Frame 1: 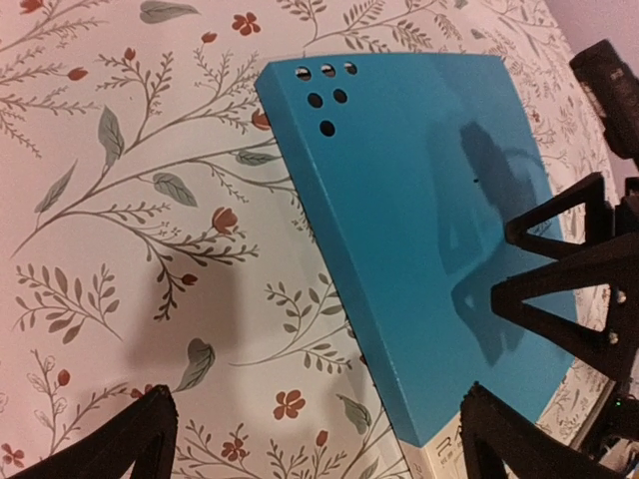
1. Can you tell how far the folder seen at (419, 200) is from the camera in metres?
0.171
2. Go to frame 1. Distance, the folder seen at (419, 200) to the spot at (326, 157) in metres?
0.056
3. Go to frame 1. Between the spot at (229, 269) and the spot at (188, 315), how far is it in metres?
0.028
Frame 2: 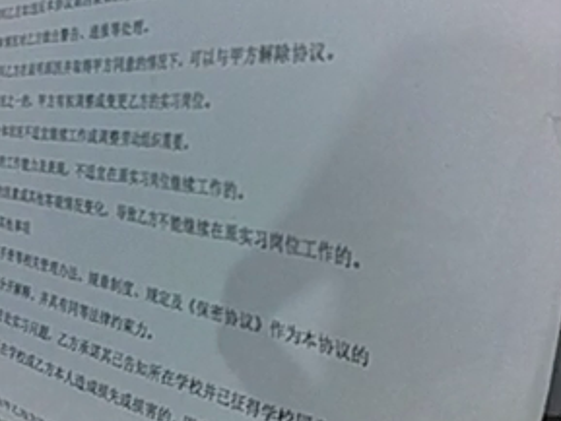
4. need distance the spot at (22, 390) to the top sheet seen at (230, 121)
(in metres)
0.100
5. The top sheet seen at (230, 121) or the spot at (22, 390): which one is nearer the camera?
top sheet seen at (230, 121)
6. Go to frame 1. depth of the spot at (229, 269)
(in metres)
0.147
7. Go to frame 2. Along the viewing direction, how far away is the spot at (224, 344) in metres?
0.130
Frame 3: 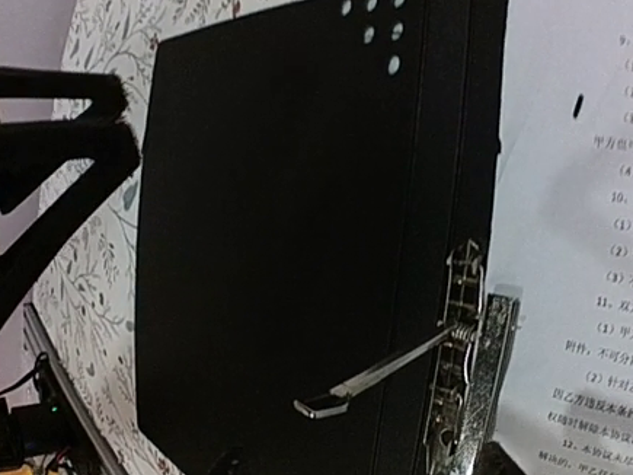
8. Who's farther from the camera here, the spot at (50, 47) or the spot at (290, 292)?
spot at (50, 47)
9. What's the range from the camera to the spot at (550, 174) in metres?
0.151
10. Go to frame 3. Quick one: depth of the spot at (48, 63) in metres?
0.548
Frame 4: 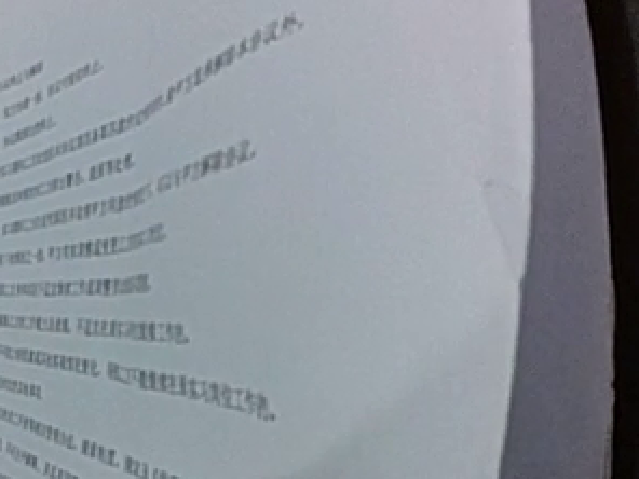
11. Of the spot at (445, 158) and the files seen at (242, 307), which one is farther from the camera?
files seen at (242, 307)
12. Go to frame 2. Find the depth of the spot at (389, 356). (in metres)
0.111
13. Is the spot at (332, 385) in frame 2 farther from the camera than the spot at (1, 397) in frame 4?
no
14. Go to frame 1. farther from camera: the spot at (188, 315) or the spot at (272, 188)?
spot at (272, 188)
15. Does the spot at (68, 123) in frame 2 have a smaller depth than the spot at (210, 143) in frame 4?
no
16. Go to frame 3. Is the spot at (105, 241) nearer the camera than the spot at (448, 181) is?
no
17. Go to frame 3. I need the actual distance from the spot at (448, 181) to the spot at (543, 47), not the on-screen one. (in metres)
0.060
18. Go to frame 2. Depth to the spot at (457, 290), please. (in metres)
0.104
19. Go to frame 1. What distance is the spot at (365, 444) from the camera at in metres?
0.166
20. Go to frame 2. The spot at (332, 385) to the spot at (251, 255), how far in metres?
0.029
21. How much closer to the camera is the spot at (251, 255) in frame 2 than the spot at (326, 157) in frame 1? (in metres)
0.023
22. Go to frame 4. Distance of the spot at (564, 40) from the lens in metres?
0.089
